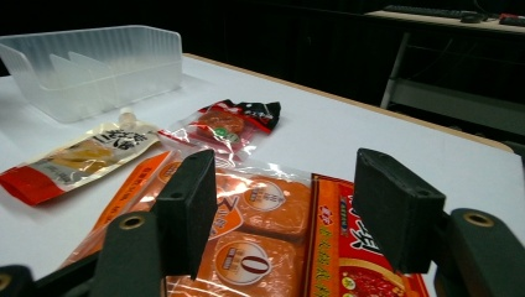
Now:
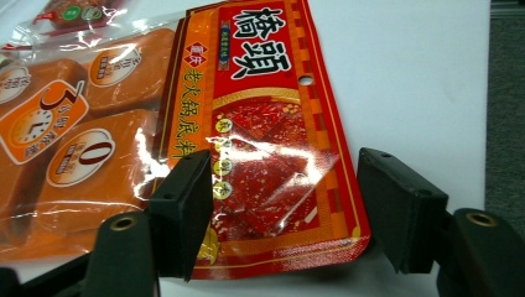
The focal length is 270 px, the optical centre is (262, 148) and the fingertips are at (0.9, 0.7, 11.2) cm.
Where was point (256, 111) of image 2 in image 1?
[373, 283]
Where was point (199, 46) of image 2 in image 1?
[327, 209]
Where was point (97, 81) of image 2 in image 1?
[249, 201]
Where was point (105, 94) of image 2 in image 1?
[257, 216]
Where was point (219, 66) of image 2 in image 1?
[341, 231]
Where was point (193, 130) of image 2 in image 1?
[326, 277]
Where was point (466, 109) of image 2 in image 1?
out of view
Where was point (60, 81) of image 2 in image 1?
[218, 187]
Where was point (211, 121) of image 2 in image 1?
[339, 275]
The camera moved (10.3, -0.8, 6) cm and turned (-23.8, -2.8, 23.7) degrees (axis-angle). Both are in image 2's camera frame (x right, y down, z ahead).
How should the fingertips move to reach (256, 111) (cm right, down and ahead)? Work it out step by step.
Match in image 1: (373, 283)
Lens distortion: small
Without the rotation = (373, 283) rotated by (23.8, 2.8, -23.7) degrees = (400, 112)
Parallax in x = 400 − 256 = 144 px
Pixels from centre = 400 − 262 = 138 px
Depth = (focal length × move right − pixels from centre × move ahead) ÷ parallax = (270 × 10.3 − 138 × 6) ÷ 144 = (2781 − 828) ÷ 144 = 1953 ÷ 144 = 13.6 cm
Right of the camera = (x − centre x) × depth ÷ focal length = (256 − 262) × 13.6 ÷ 270 = -0.3 cm
Down from the camera = (y − centre y) × depth ÷ focal length = (111 − 148) × 13.6 ÷ 270 = -1.9 cm
Offset = (right, down, depth) − fingertips = (-0.3, -1.9, 13.6) − (0.9, 0.7, 11.2) = (-1.2, -2.6, 2.4) cm
Would closing now pinch that exact spot? no
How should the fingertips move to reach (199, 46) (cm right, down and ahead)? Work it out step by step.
Match in image 1: (327, 209)
Lens distortion: small
Without the rotation = (327, 209) rotated by (23.8, 2.8, -23.7) degrees = (338, 63)
Parallax in x = 338 − 199 = 139 px
Pixels from centre = 338 − 262 = 76 px
Depth = (focal length × move right − pixels from centre × move ahead) ÷ parallax = (270 × 10.3 − 76 × 6) ÷ 139 = (2781 − 456) ÷ 139 = 2325 ÷ 139 = 16.7 cm
Right of the camera = (x − centre x) × depth ÷ focal length = (199 − 262) × 16.7 ÷ 270 = -3.9 cm
Down from the camera = (y − centre y) × depth ÷ focal length = (46 − 148) × 16.7 ÷ 270 = -6.3 cm
Offset = (right, down, depth) − fingertips = (-3.9, -6.3, 16.7) − (0.9, 0.7, 11.2) = (-4.8, -7.0, 5.5) cm
Would closing now pinch that exact spot? no
